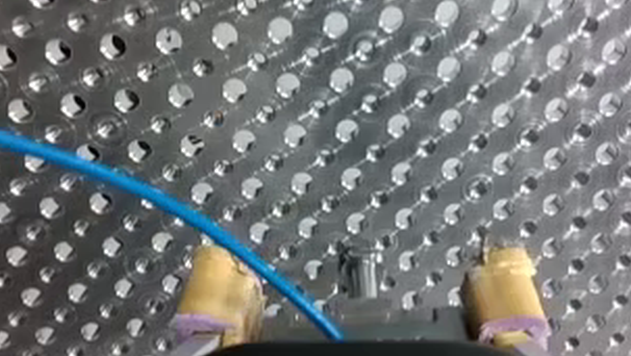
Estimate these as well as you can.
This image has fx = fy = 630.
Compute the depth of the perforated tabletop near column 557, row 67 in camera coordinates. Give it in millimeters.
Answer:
226 mm.
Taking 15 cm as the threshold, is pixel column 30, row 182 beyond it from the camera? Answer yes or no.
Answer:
Yes.
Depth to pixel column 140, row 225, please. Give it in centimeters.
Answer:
26 cm.
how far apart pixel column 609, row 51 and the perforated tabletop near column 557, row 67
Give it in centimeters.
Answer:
2 cm.
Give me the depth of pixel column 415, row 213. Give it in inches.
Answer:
10 in.
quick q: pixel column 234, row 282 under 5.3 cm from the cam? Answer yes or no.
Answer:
No.
